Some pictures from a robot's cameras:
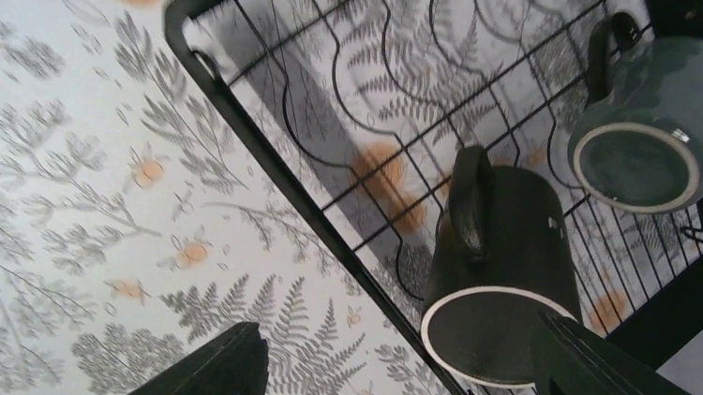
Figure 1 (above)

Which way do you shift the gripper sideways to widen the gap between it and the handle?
left

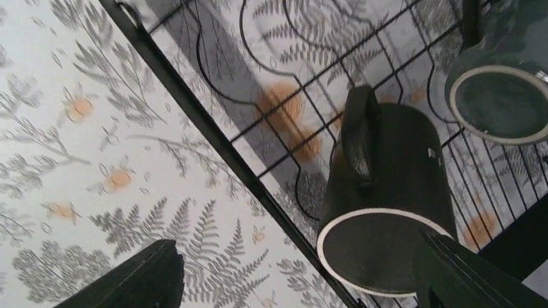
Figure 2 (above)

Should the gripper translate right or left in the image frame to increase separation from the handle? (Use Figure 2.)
left

